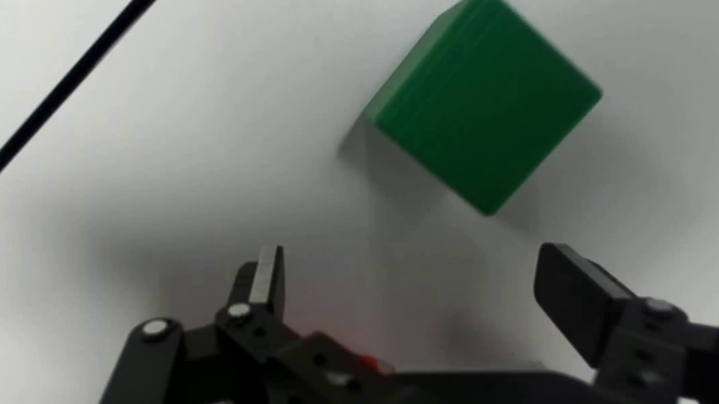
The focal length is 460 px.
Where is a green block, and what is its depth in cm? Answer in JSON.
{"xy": [488, 103], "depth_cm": 13.8}
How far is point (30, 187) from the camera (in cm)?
20.0
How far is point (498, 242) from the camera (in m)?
0.200
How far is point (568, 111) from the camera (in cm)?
13.8
